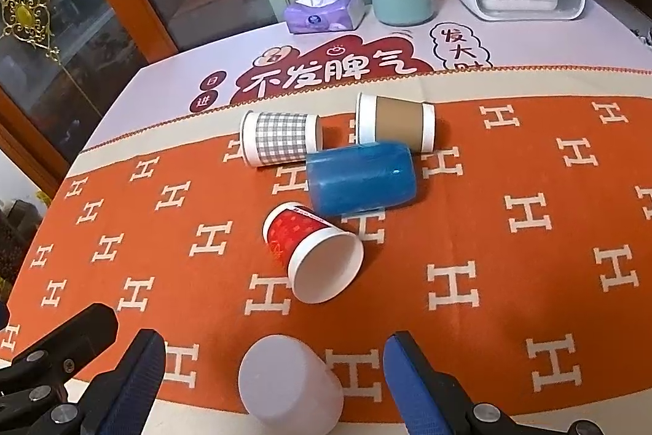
The width of the red cup at [320, 255] is 6.4 centimeters.
The width of the blue cup at [351, 180] is 6.6 centimeters.
The longest measurement of the blue cup at [351, 180] is around 10.4 centimeters.
End to end, the red cup at [320, 255] spans about 9.6 centimeters.
Of the white cup at [286, 386] and the blue cup at [351, 180], the more distant from the viewpoint is the blue cup.
